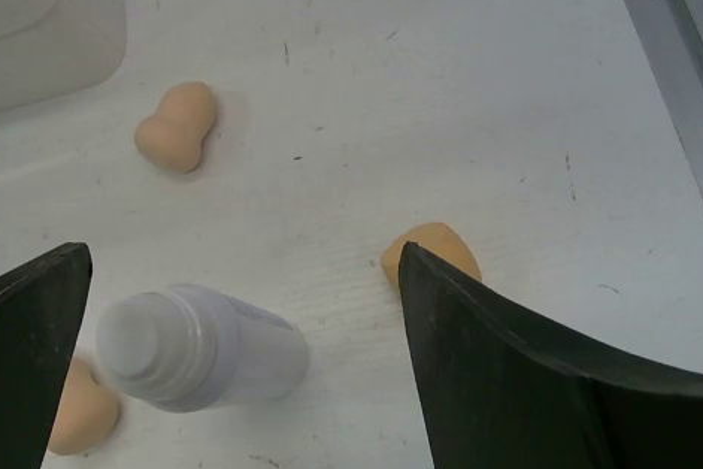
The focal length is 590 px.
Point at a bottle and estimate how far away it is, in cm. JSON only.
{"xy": [182, 347], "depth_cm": 16.9}
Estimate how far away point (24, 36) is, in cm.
33.6
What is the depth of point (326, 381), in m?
0.297
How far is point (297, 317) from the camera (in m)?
0.310
